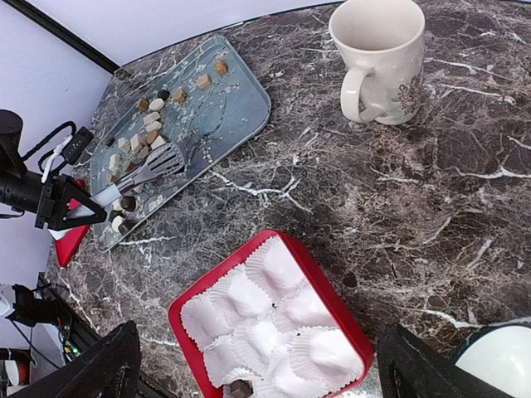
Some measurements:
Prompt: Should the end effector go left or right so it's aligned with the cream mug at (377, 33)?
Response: Right

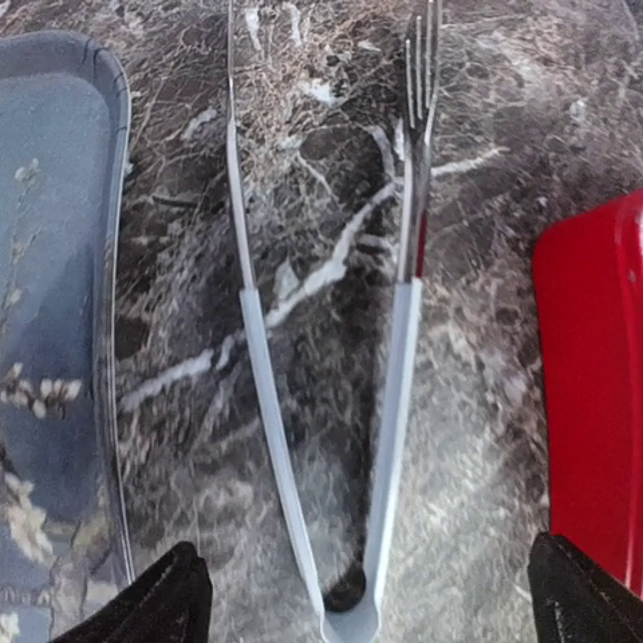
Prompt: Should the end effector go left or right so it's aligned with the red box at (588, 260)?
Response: Right

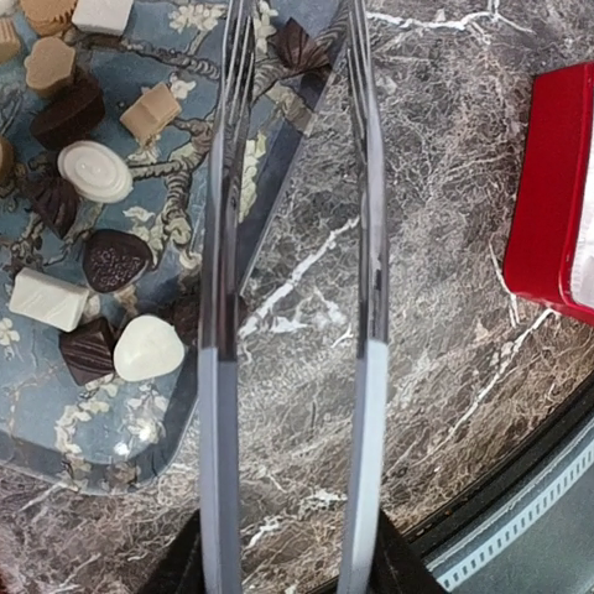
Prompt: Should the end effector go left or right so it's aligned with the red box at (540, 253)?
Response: Right

